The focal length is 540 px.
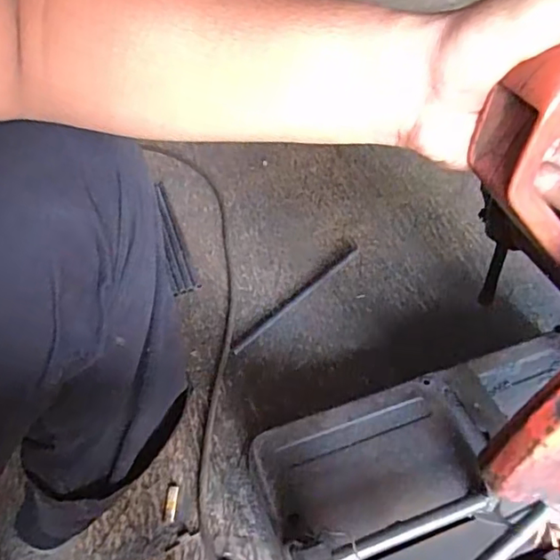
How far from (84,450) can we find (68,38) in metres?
0.370

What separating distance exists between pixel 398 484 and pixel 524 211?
398 mm

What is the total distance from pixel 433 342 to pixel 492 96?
0.564 m

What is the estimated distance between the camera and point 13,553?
1.960 feet

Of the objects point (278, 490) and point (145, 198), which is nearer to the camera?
point (145, 198)

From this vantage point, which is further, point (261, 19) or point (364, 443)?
point (364, 443)

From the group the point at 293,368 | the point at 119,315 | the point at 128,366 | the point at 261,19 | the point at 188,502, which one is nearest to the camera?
the point at 261,19

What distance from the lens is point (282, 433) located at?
60.8 cm

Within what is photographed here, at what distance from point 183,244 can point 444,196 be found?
1.531 feet

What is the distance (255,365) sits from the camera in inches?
29.40

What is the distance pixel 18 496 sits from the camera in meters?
0.645

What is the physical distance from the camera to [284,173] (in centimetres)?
103.4

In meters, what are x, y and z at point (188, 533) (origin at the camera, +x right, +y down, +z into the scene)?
(-0.102, 0.283, 0.604)

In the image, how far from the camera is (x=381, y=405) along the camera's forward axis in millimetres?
624

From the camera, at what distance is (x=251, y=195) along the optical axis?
1002 mm

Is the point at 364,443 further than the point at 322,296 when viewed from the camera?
No

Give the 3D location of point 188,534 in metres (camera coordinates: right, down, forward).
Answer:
(-0.102, 0.284, 0.604)

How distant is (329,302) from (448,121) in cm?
57.7

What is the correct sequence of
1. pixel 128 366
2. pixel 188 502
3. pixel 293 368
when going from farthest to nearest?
pixel 293 368 > pixel 188 502 > pixel 128 366

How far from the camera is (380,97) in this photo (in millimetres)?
250

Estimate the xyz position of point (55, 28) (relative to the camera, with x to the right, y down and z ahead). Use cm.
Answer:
(-11.5, -12.9, 27.7)

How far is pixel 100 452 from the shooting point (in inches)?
20.28

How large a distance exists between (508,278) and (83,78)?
2.331 ft
